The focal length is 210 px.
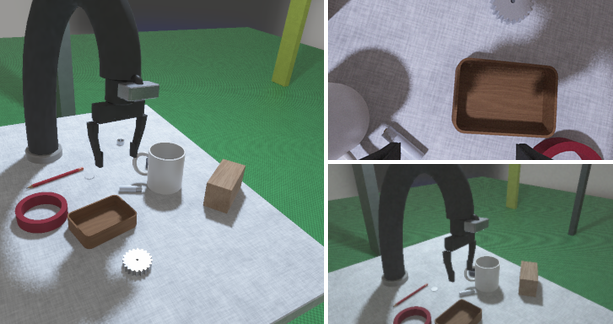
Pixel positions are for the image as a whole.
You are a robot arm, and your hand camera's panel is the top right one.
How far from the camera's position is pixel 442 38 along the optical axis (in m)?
0.25

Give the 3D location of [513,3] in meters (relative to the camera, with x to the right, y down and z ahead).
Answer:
(0.052, -0.093, 0.253)

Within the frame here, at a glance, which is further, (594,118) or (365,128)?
(594,118)

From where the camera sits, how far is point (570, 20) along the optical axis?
27.8 cm

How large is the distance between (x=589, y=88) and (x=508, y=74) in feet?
0.37

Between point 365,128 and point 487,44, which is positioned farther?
point 487,44

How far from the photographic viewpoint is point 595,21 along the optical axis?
0.28 meters

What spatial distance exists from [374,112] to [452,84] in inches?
3.75

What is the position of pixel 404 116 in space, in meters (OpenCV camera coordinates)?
(-0.077, 0.042, 0.236)

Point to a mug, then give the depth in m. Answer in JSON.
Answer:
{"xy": [337, 121], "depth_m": 0.155}

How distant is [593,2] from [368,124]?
1.072 feet

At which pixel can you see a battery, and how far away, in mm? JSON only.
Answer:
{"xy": [405, 144], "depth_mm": 222}

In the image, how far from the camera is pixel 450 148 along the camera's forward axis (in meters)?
0.24

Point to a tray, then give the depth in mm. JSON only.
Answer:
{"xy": [505, 98], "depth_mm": 254}

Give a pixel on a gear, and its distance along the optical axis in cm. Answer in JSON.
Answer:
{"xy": [511, 3], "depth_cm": 25.3}

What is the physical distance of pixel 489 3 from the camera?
26.1 centimetres

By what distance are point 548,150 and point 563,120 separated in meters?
0.05

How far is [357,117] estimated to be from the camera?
0.20m

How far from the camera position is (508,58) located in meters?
0.26

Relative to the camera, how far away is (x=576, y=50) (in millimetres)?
277
